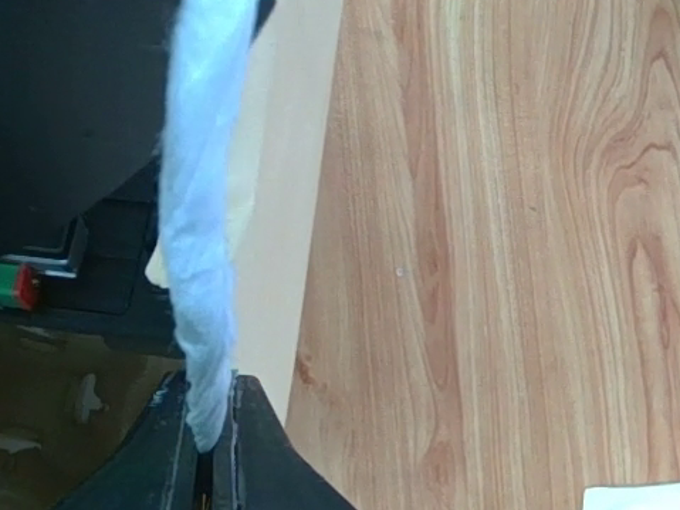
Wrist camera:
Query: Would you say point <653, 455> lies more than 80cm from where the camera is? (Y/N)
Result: N.
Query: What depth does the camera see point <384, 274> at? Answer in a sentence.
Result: Its depth is about 40.4cm.
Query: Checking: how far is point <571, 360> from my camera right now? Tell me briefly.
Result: 41.4cm or so.
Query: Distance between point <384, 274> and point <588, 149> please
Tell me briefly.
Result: Straight line: 10.7cm.
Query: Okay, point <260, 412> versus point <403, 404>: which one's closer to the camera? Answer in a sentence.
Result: Point <260, 412> is closer to the camera.
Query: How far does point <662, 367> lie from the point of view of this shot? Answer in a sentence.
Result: It's roughly 42.0cm from the lens.
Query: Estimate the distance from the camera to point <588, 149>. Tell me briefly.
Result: Estimated at 42.4cm.
